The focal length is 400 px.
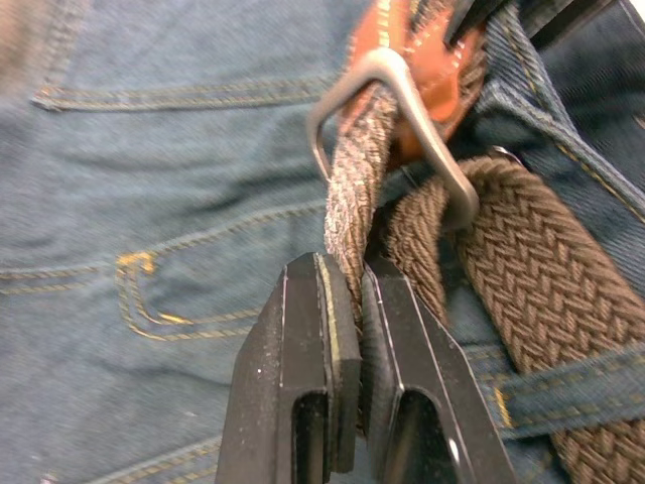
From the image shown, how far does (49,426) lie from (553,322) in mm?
177

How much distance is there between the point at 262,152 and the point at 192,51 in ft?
0.260

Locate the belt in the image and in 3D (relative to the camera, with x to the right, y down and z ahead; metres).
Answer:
(348,193), at (0.006, -0.010, 0.088)

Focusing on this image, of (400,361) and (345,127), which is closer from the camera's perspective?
(400,361)

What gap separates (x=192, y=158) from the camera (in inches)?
6.96

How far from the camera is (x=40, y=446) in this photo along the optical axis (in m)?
0.149

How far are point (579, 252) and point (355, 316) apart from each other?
57 millimetres

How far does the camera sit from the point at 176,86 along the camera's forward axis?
7.71 inches

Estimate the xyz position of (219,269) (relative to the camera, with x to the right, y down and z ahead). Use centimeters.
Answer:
(-3.9, 1.2, 15.5)

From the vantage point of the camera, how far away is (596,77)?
0.136 m

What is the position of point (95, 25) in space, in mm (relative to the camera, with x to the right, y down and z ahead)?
(-127, -121, 223)

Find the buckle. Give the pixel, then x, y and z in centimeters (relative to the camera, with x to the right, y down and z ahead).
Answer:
(428,140), at (2.4, -2.2, 8.9)

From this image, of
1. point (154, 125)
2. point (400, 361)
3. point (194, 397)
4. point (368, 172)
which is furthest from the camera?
point (154, 125)

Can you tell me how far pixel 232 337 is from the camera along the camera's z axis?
5.71 inches

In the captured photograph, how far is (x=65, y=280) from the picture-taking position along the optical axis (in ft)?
0.552

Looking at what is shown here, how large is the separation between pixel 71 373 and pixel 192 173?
0.094 m

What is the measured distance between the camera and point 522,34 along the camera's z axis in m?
0.101

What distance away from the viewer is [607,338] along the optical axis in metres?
0.084
